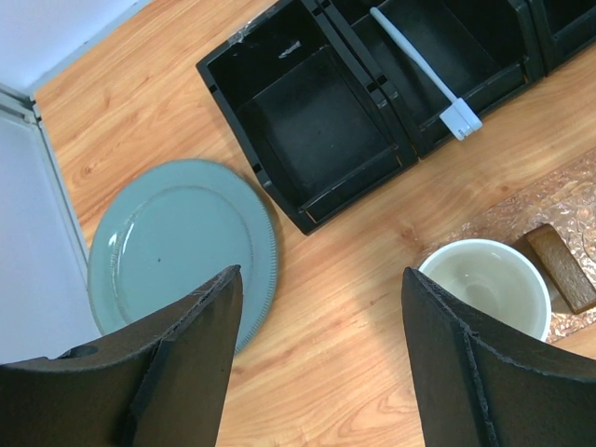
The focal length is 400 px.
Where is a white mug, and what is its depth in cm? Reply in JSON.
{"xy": [478, 267], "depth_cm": 27.0}
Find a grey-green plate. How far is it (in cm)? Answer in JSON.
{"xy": [184, 227], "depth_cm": 42.5}
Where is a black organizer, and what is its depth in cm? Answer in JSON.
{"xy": [332, 106], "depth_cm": 40.6}
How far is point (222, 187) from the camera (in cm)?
41.2
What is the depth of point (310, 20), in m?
0.373
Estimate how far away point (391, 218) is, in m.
0.375
